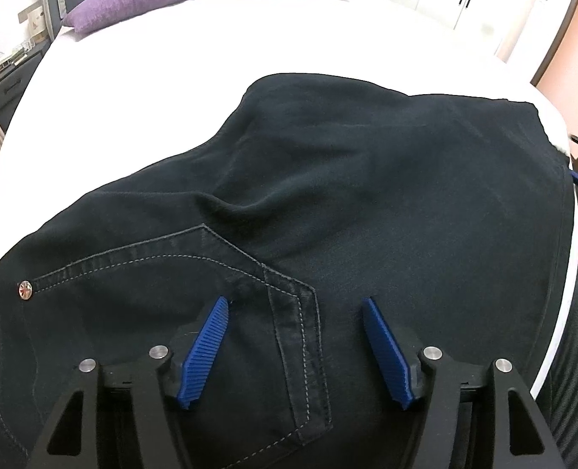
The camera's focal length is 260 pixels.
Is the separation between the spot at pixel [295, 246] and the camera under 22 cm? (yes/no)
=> yes
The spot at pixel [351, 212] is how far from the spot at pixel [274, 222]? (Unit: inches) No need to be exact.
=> 2 in
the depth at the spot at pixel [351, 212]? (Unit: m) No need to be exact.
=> 0.15 m
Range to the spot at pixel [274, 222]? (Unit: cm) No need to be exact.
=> 15 cm
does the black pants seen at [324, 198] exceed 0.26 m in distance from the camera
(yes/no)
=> no
